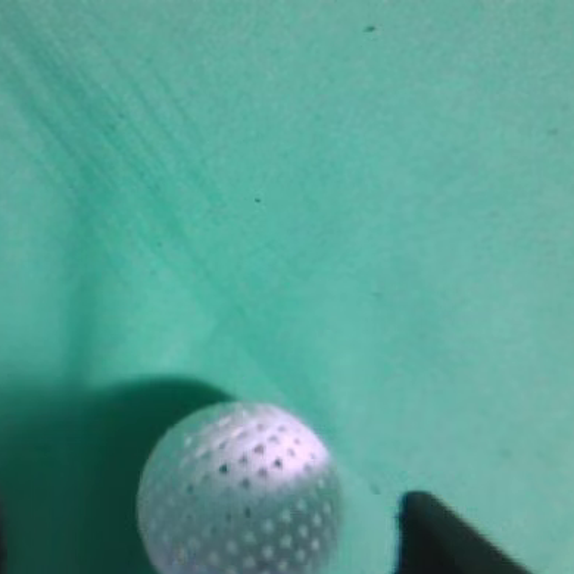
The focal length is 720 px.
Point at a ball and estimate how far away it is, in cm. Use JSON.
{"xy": [240, 508], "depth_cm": 13.5}
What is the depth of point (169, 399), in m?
0.172
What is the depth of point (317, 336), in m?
0.169
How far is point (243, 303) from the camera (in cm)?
17.1
